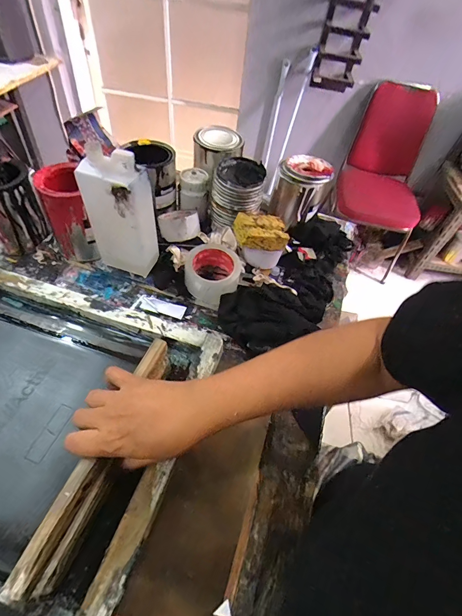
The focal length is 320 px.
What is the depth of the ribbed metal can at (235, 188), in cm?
67.4
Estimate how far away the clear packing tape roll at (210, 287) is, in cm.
60.7
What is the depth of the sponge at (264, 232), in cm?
62.8
